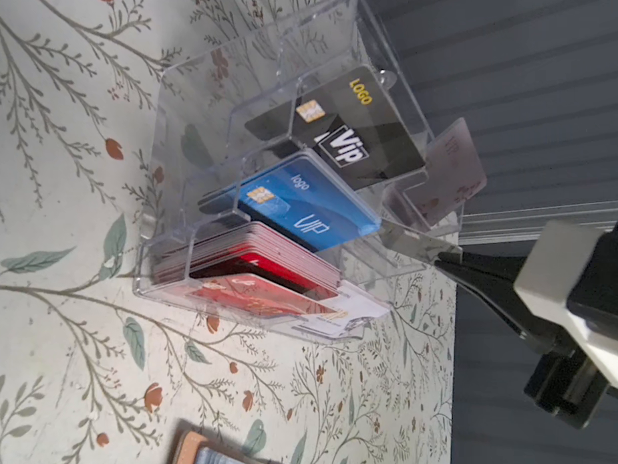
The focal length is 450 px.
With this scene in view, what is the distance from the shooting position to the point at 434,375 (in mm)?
649

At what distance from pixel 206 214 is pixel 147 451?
0.10m

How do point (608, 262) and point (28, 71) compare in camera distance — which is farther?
point (608, 262)

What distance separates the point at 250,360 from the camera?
0.26 metres

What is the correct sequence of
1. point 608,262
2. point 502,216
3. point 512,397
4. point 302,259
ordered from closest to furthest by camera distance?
point 608,262, point 302,259, point 512,397, point 502,216

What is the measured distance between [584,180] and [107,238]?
0.75m

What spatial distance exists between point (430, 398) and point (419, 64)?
1.290ft

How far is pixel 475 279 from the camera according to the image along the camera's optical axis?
0.28m

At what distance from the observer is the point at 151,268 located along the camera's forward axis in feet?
0.64

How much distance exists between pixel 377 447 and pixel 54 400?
361 mm

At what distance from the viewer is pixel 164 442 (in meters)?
0.20

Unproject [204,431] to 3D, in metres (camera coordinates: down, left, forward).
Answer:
(0.098, 0.056, 0.222)

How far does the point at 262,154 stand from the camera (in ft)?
0.58

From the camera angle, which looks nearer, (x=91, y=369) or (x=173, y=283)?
(x=91, y=369)

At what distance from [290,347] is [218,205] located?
0.489ft

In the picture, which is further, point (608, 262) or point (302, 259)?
point (302, 259)

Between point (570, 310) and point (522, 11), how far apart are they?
1.303ft

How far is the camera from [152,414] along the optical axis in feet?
0.63

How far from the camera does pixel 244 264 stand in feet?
0.62

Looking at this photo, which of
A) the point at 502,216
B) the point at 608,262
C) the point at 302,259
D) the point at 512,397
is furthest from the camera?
the point at 502,216

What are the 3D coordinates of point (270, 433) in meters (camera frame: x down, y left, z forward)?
(0.122, 0.026, 0.279)

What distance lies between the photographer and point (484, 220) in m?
0.87

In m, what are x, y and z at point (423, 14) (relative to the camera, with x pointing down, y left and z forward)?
(-0.200, -0.108, 0.506)
